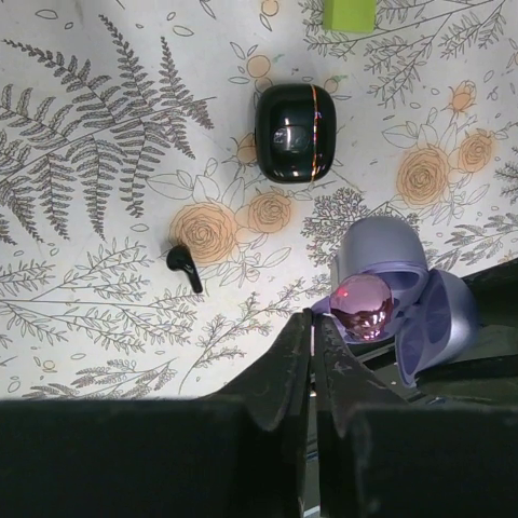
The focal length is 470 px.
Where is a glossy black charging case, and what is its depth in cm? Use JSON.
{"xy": [295, 110], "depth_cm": 24.2}
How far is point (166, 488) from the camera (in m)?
0.03
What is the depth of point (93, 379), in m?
0.29
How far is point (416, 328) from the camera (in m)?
0.16
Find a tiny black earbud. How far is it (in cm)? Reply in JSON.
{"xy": [180, 261], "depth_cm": 26.1}
